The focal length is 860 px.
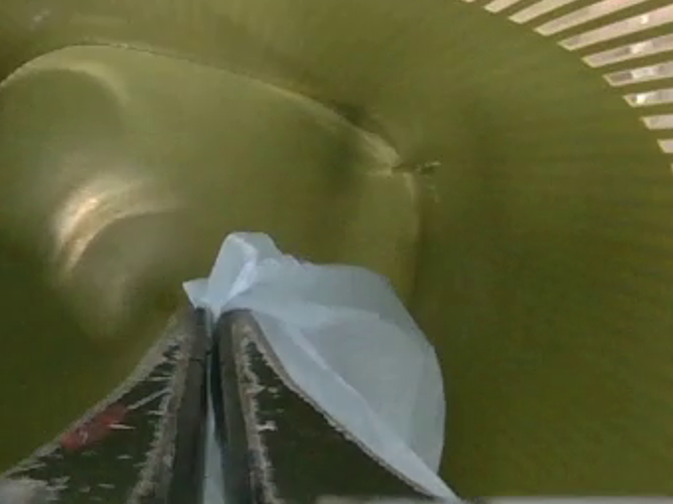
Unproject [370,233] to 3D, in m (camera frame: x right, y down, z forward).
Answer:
(0.010, -0.006, 0.276)

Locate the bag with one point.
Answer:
(338, 334)

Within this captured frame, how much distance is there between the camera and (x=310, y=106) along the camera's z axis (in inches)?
10.56

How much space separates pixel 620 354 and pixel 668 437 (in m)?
0.022

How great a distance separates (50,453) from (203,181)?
0.626 ft

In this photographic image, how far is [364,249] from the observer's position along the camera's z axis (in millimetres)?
276

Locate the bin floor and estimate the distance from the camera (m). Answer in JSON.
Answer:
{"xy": [149, 175], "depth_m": 0.266}

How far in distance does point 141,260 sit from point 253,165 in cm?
4.7

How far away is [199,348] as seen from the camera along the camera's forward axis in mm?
120

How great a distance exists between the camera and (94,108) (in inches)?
10.29

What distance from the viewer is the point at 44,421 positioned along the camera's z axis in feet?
0.882

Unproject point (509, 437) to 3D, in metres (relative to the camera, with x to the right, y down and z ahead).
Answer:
(0.045, 0.049, 0.240)

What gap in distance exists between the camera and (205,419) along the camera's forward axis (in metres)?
0.093

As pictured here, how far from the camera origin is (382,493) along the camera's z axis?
76mm

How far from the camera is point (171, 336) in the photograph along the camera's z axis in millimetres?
123

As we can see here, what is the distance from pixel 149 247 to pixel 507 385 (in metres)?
0.115
